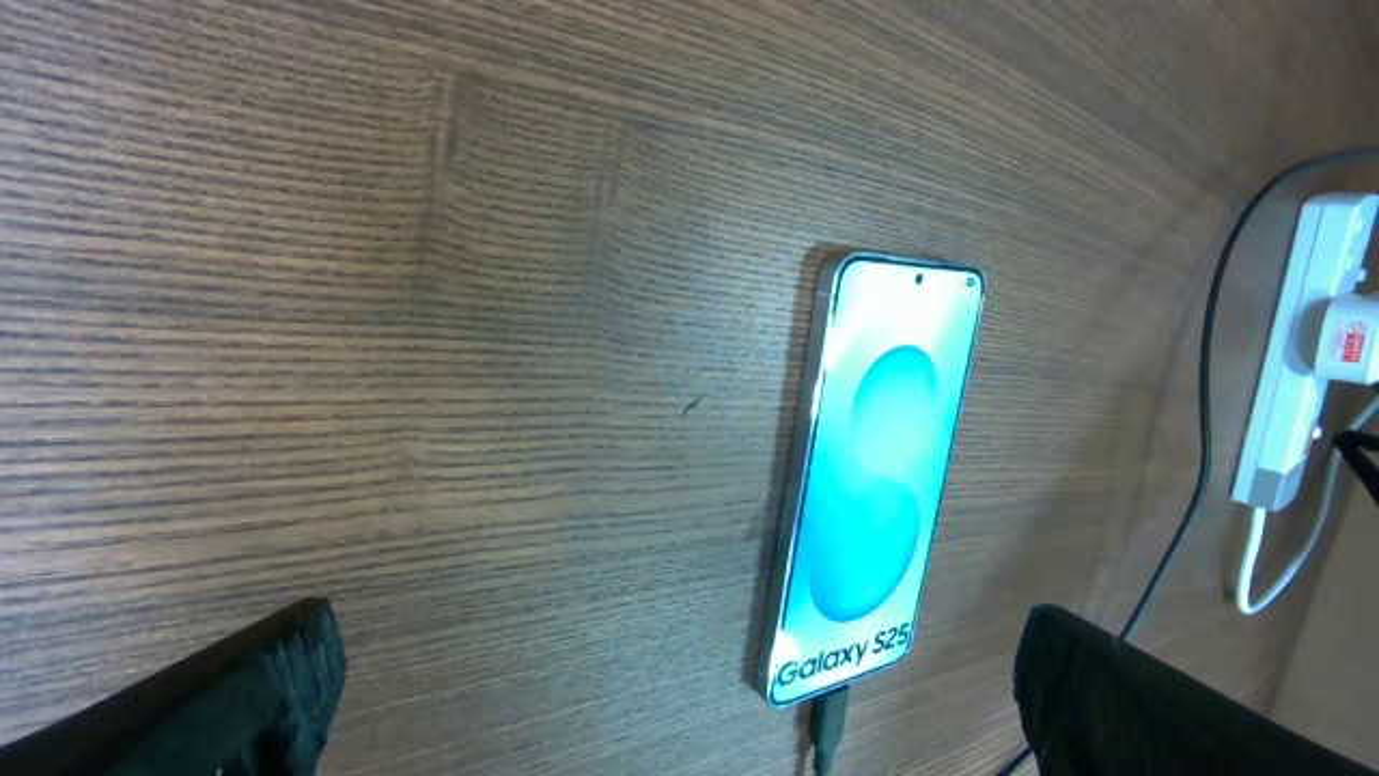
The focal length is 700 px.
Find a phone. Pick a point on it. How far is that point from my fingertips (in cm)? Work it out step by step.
Where the fingertips would meet: pixel (683, 637), depth ≈ 9.5 cm
Phone: pixel (897, 305), depth ≈ 20.7 cm
Ahead = object depth - fingertip depth = 20.7 - 9.5 = 11.2 cm
Right of the fingertips ≈ 6.2 cm
Down from the fingertips ≈ -5.9 cm
Distance = sqrt(ahead^2 + right^2 + down^2) = sqrt(11.2^2 + 6.2^2 + (-5.9)^2) = 14.1 cm
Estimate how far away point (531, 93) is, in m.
0.139
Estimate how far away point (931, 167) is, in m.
0.214
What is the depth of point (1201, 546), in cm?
46.9
